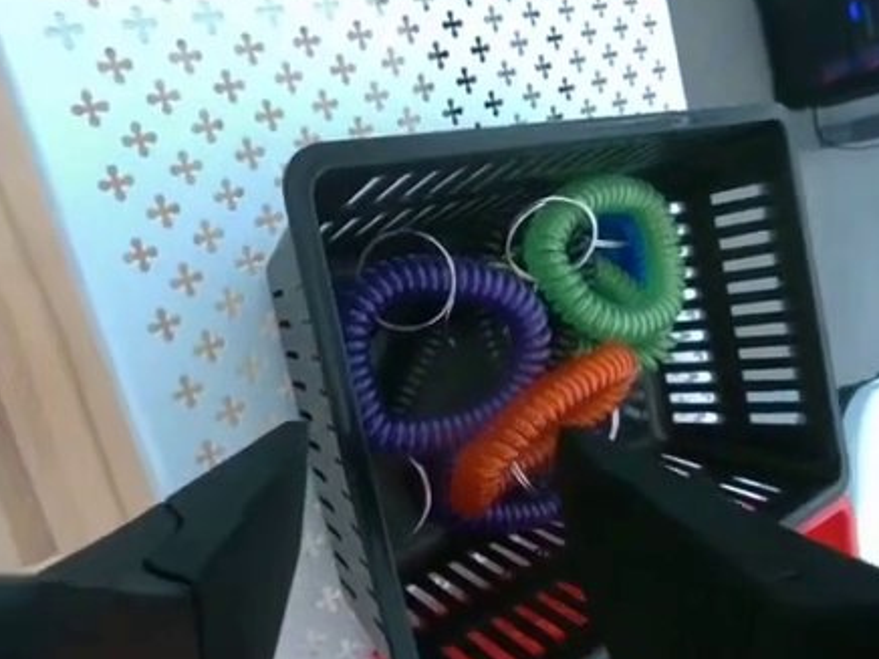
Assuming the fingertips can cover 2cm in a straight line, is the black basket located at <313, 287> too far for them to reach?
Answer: yes
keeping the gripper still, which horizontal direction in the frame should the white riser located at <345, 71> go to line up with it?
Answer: right
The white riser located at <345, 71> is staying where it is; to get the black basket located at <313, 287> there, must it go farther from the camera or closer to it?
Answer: farther
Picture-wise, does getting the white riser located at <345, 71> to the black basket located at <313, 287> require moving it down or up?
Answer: down
